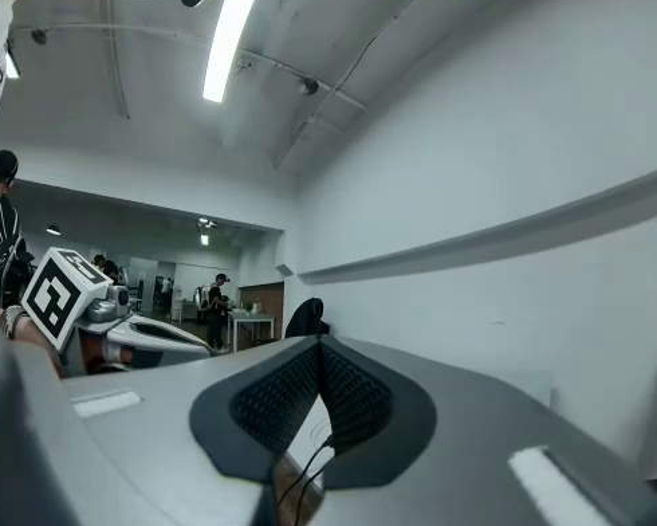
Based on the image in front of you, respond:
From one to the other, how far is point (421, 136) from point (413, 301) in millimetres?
1208

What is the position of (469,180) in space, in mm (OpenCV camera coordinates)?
(813, -447, 954)

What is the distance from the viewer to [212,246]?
18.144 ft

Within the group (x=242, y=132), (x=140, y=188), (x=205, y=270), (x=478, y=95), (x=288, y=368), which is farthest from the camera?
(x=205, y=270)

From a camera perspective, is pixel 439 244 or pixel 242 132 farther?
pixel 242 132

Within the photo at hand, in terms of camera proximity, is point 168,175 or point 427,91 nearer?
point 427,91

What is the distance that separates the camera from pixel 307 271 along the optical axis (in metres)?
2.555

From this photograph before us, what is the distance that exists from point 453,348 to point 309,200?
2.376 m

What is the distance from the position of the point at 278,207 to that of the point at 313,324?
1.827 meters

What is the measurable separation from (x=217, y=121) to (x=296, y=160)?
126.1 centimetres

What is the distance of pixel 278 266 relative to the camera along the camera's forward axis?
2955 millimetres

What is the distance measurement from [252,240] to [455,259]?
4821 millimetres

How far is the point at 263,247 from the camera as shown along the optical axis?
4315mm

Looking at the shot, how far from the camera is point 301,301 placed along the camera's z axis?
276.8 cm

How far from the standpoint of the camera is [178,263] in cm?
533.4

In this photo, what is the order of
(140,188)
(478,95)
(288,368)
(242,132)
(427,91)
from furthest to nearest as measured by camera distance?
(242,132) → (140,188) → (427,91) → (478,95) → (288,368)

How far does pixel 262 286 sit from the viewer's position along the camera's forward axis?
4.533m

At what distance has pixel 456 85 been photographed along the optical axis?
0.936 meters

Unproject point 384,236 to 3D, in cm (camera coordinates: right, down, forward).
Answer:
(43.0, -19.7, 151.6)

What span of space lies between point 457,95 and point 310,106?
1575 mm

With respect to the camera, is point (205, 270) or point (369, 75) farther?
point (205, 270)

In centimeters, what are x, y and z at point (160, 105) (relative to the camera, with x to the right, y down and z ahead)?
(-204.6, -182.5, 152.9)

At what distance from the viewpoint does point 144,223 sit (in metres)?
4.514
